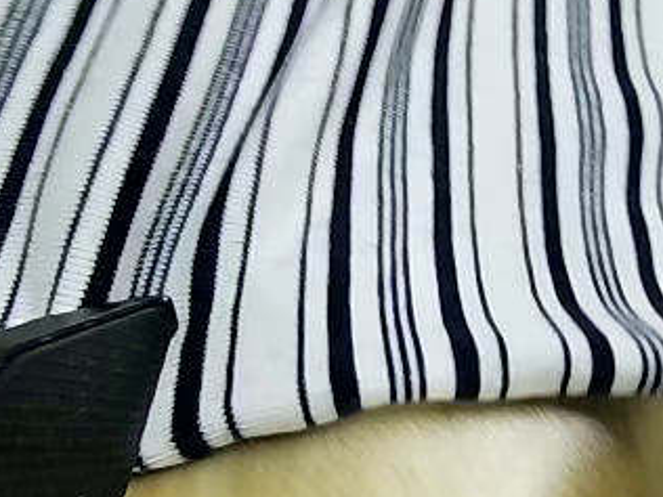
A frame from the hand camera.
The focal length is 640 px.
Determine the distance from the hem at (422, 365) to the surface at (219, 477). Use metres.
0.04 metres.

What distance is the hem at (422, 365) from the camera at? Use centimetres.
11 centimetres.

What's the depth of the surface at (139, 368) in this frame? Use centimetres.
10 centimetres.

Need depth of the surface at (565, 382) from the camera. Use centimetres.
11 centimetres.

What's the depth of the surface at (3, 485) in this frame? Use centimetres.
7 centimetres.

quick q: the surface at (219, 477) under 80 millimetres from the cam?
No.

